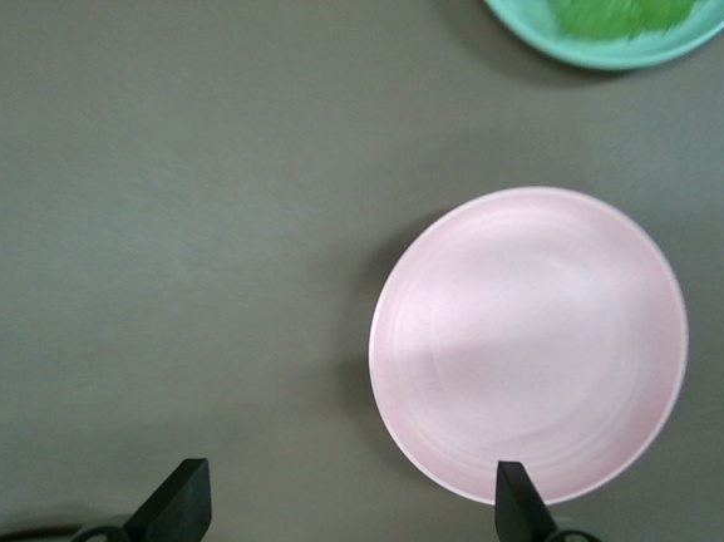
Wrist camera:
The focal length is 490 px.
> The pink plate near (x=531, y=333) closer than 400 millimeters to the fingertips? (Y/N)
Y
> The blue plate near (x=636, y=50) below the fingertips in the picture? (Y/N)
N.
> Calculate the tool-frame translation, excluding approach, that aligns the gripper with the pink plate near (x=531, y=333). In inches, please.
Move 4.3 inches right and 1.2 inches up.
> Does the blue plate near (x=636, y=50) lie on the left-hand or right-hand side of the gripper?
Right, I think.
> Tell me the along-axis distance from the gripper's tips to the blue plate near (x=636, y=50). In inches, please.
Approximately 6.2 inches.
